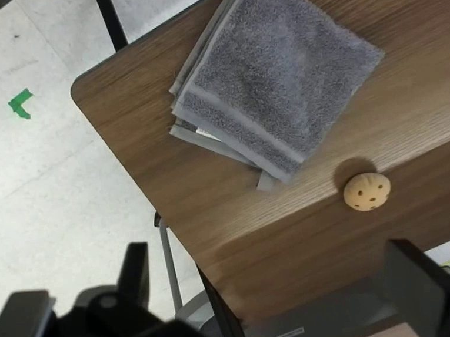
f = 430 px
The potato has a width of 5.7 centimeters.
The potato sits 53.5 centimeters from the camera.
